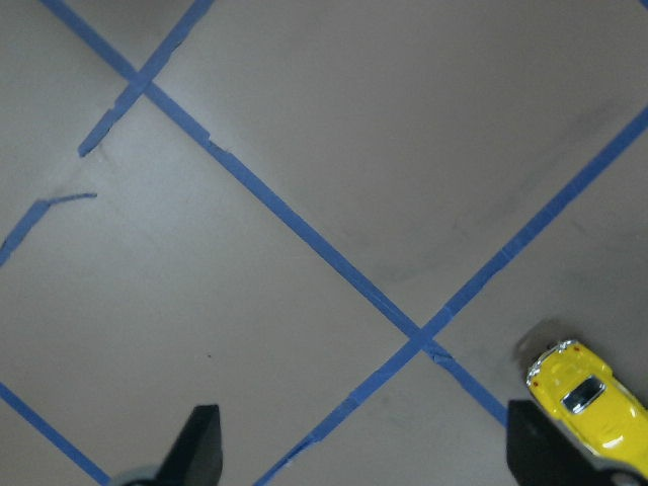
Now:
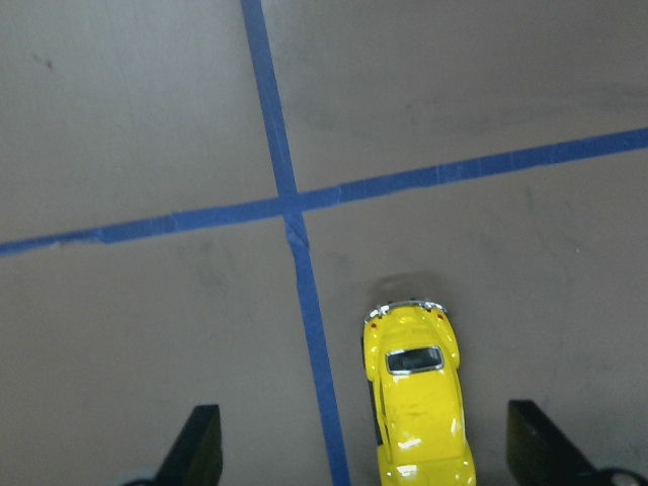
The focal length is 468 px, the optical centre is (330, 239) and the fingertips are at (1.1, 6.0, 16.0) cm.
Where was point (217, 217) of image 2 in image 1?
[379, 378]
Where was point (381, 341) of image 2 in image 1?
[549, 393]
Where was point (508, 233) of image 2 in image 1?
[582, 259]
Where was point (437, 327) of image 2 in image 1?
[580, 358]
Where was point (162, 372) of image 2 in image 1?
out of view
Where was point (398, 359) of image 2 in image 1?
[571, 400]
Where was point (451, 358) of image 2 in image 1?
[604, 373]
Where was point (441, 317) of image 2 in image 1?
[578, 348]
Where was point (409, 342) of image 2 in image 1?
[570, 383]
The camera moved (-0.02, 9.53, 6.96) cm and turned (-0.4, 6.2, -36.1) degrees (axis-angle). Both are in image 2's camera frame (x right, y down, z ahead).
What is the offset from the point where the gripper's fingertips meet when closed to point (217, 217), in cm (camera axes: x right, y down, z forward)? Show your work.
In image 1: (379, 378)
Lens distortion: small
Corrected for the turn = (379, 378) rotated by (0.4, -6.2, 36.1) degrees = (241, 362)
Disparity in y = 362 − 217 = 145 px
Pixels from centre = 362 − 239 = 123 px
Depth = (focal length × move down − pixels from centre × move ahead) ÷ disparity = (468 × 9.53 − 123 × 6.96) ÷ 145 = (4460.04 − 856.08) ÷ 145 = 3603.96 ÷ 145 = 24.9 cm
Right of the camera = (x − centre x) × depth ÷ focal length = (217 − 330) × 24.9 ÷ 468 = -6.0 cm
Down from the camera = (y − centre y) × depth ÷ focal length = (217 − 239) × 24.9 ÷ 468 = -1.2 cm
Offset = (right, down, depth) − fingertips = (-6.0, -1.2, 24.9) − (1.1, 6.0, 16.0) = (-7.1, -7.2, 8.9) cm
Would the fingertips close on that exact spot? no
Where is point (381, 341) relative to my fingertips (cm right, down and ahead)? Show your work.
In image 1: (549, 393)
Lens distortion: small
Corrected for the turn = (549, 393) rotated by (0.4, -6.2, 36.1) degrees = (368, 466)
Disparity in y = 466 − 341 = 125 px
Pixels from centre = 466 − 239 = 227 px
Depth = (focal length × move down − pixels from centre × move ahead) ÷ disparity = (468 × 9.53 − 227 × 6.96) ÷ 125 = (4460.04 − 1579.92) ÷ 125 = 2880.12 ÷ 125 = 23.0 cm
Right of the camera = (x − centre x) × depth ÷ focal length = (381 − 330) × 23.0 ÷ 468 = 2.5 cm
Down from the camera = (y − centre y) × depth ÷ focal length = (341 − 239) × 23.0 ÷ 468 = 5.0 cm
Offset = (right, down, depth) − fingertips = (2.5, 5.0, 23.0) − (1.1, 6.0, 16.0) = (1.4, -1.0, 7.0) cm
Would the fingertips close on that exact spot? no
